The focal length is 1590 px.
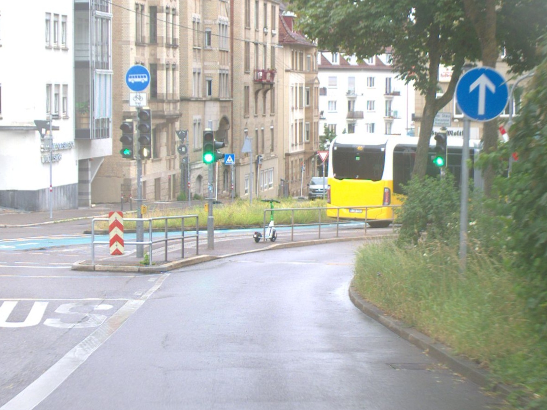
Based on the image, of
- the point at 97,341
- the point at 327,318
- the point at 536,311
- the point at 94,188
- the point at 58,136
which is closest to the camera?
the point at 536,311

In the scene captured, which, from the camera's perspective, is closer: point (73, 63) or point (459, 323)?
point (459, 323)

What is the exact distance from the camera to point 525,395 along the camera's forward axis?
460 inches

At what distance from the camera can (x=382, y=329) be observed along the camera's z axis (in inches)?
750

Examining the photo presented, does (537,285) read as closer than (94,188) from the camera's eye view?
Yes

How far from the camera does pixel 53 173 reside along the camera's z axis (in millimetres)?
71406

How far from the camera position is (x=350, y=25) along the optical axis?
2851 cm

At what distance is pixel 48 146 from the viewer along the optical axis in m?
70.9

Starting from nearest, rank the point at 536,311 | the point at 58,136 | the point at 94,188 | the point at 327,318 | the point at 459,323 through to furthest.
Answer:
the point at 536,311 < the point at 459,323 < the point at 327,318 < the point at 58,136 < the point at 94,188

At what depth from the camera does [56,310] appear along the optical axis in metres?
21.0

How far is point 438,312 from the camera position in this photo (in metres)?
17.3

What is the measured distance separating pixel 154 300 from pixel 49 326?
4.25 m

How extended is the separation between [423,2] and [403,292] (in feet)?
28.0

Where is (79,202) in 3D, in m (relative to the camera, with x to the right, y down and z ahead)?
(-9.24, -0.13, 75.27)

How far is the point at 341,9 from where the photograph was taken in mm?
28902

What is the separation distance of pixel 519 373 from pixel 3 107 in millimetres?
65977

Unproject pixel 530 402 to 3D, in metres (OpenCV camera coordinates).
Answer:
(1.87, 1.43, 11.60)

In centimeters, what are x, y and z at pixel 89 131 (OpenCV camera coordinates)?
(-888, -349, 7655)

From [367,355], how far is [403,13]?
12.8m

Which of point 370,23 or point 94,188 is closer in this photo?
point 370,23

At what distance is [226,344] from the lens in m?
16.7

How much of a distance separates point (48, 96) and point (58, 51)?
240 cm

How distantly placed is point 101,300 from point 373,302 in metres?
3.94
